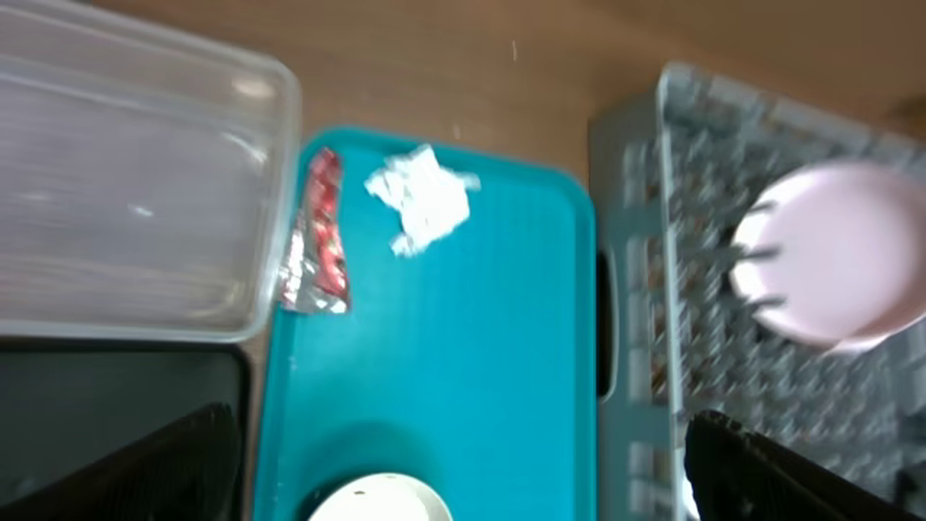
fingers to the red wrapper forward along the gripper's axis: 279 millimetres
the red wrapper offset left or right of the fingertips: 115 millimetres to the left
lateral move to align with the white tissue: 38 millimetres to the left
end effector to the teal tray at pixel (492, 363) axial: 287 millimetres
L/R of the teal tray w.r.t. gripper: Right
fingers to the white tissue forward along the gripper's axis: 328 millimetres
